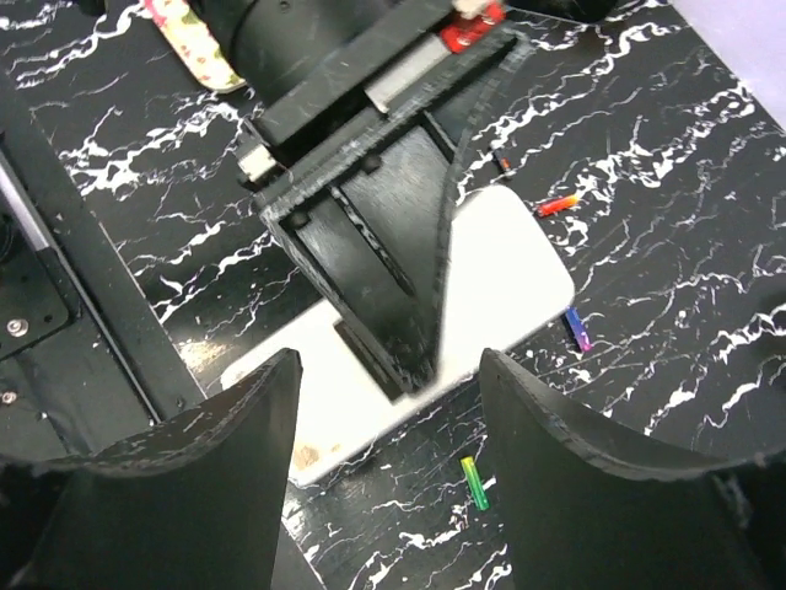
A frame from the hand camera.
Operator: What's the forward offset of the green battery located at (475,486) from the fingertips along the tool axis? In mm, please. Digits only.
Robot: 58
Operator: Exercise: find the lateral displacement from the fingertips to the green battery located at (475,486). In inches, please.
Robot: right by 3
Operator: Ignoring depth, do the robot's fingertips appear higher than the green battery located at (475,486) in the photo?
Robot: yes
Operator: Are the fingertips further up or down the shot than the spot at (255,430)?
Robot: up
